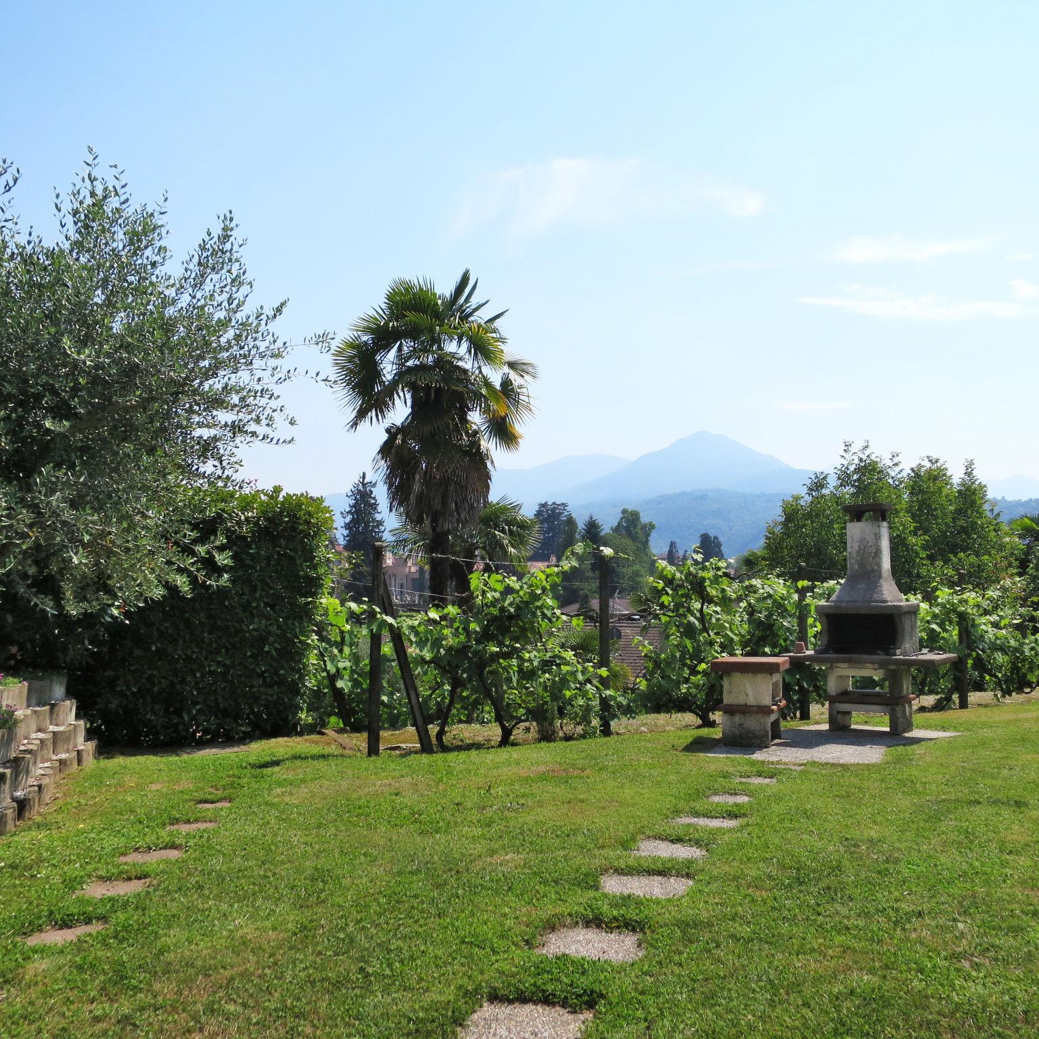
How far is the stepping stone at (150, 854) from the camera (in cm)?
478.9
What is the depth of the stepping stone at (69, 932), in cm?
369.1
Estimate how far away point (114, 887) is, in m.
4.262
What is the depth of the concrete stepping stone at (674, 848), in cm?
477.7
